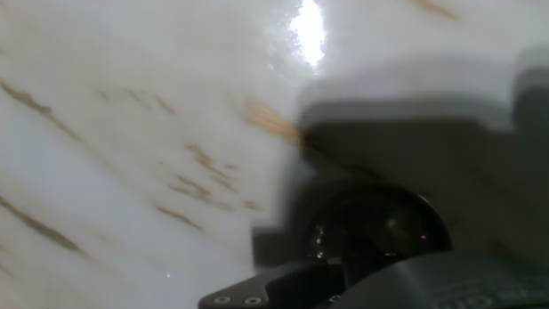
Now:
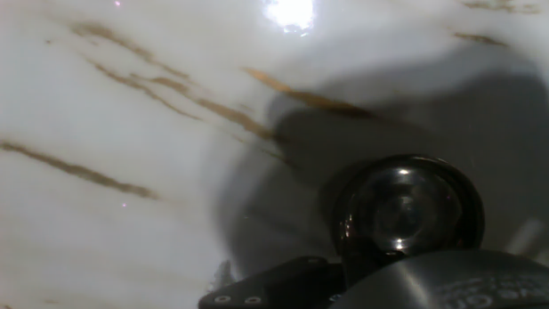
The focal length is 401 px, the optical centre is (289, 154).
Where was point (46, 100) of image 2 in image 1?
out of view
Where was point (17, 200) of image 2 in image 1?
out of view
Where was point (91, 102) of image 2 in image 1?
out of view
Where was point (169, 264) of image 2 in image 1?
out of view
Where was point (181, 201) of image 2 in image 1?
out of view
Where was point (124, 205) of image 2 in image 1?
out of view
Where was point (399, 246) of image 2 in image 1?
out of view
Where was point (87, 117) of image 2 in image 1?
out of view
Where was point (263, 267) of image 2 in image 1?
out of view
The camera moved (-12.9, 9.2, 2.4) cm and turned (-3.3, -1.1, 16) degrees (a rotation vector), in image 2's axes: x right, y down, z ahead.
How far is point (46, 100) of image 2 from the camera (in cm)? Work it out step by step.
Match in image 1: out of view, so can't triangulate
Depth by eye: about 20.7 cm
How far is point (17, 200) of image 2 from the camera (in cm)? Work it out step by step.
Match in image 1: out of view, so can't triangulate
Depth by eye: about 22.1 cm
